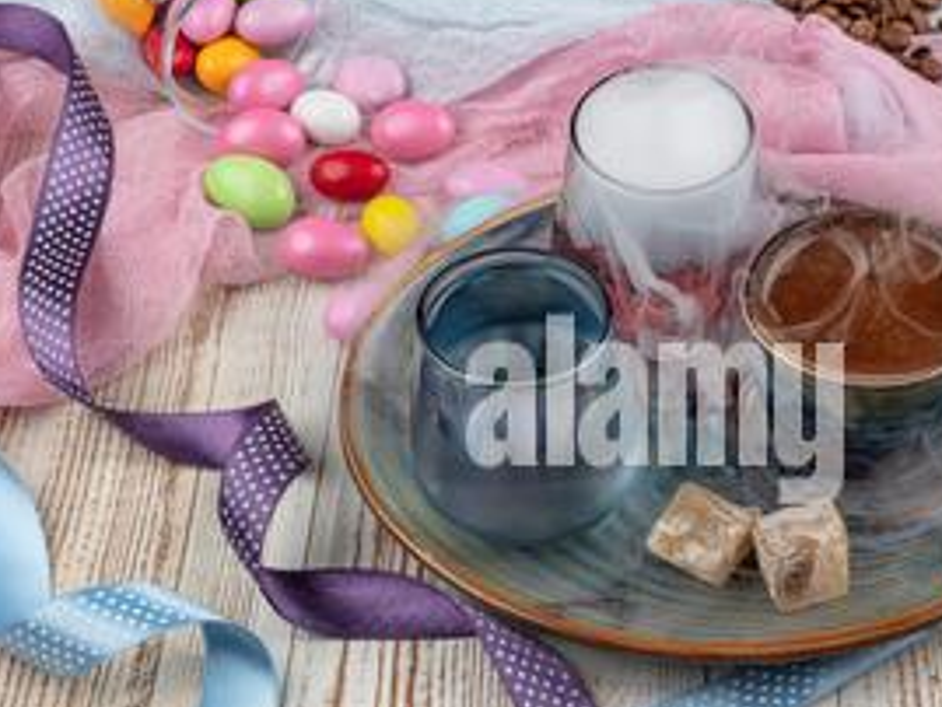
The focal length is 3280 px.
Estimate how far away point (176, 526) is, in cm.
88.7
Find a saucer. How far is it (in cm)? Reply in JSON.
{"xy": [677, 614], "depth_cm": 82.3}
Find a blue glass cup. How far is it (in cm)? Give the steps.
Position in the image: (513, 397)
Endpoints: (506, 250), (520, 544)
Span in the image = sqrt((520 - 506)^2 + (544 - 250)^2) = 294 px
Physical span ≈ 7.4 cm
Depth = focal length * physical span / span in the image = 3280 * 7.4 / 294 = 82.6 cm
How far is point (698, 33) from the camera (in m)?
1.006
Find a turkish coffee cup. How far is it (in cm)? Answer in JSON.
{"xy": [898, 330], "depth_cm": 82.8}
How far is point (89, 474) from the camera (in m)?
0.901
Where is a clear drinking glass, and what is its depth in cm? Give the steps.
Position in the image: (663, 197)
Endpoints: (660, 68), (667, 341)
Span in the image = sqrt((667 - 660)^2 + (341 - 68)^2) = 273 px
Physical span ≈ 7.2 cm
Depth = focal length * physical span / span in the image = 3280 * 7.2 / 273 = 86.5 cm
